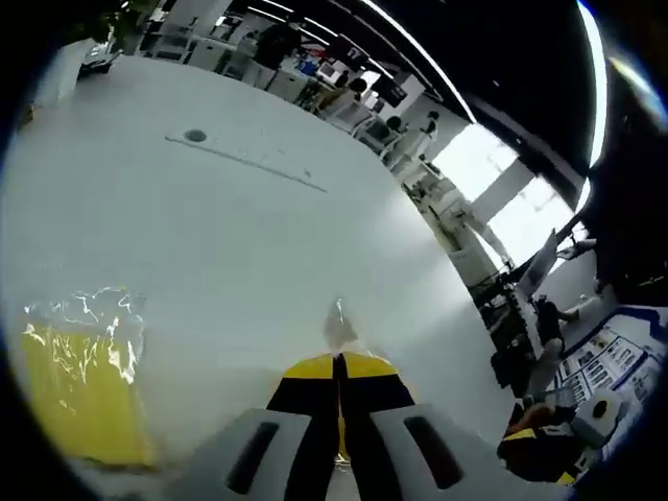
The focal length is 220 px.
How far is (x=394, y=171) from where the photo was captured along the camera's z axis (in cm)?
339.0

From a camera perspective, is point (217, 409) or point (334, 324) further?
point (334, 324)

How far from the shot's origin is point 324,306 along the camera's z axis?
222mm

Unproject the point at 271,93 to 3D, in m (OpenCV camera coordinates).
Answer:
(-0.843, -1.978, 2.179)

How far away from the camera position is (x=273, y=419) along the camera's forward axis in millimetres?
50

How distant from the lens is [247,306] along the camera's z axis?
6.68 inches

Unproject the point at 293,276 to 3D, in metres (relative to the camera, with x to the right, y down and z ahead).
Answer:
(-0.046, 0.026, 0.223)

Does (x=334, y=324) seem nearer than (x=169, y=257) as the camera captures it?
No

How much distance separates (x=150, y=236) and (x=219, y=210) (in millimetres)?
85

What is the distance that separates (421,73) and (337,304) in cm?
650.8

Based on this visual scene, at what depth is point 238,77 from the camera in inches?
74.55

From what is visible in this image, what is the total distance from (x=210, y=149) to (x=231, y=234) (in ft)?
0.538

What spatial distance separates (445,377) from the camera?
0.257 meters

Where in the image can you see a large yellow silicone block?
[73,391]

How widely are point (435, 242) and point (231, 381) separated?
640 millimetres

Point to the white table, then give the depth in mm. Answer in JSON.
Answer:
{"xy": [262, 230], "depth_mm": 235}

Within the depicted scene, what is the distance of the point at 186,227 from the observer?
17.3 centimetres

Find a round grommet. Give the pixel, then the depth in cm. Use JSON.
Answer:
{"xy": [194, 135], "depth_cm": 25.7}

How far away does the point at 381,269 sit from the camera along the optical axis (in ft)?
1.100

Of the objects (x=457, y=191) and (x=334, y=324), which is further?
(x=457, y=191)
